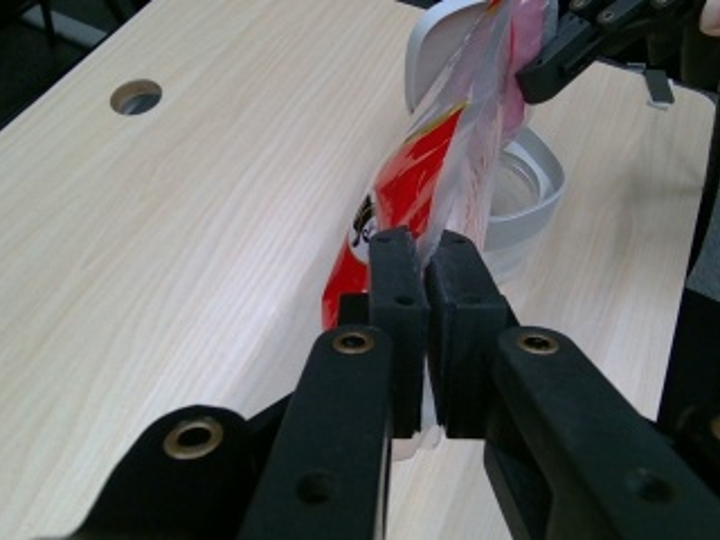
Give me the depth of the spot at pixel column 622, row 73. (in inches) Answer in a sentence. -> The range from the camera to the spot at pixel column 622, row 73 is 19.0 inches.
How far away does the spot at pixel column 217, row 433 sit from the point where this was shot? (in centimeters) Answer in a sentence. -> Along the camera's viewing axis, the spot at pixel column 217, row 433 is 6.2 centimeters out.
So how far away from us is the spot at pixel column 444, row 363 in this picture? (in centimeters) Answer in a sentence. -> The spot at pixel column 444, row 363 appears at a camera distance of 8.5 centimeters.
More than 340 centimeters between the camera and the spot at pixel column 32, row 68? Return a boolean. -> false
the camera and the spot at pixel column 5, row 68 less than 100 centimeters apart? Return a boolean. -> false
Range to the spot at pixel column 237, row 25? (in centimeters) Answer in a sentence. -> Measured from the camera, the spot at pixel column 237, row 25 is 53.1 centimeters away.
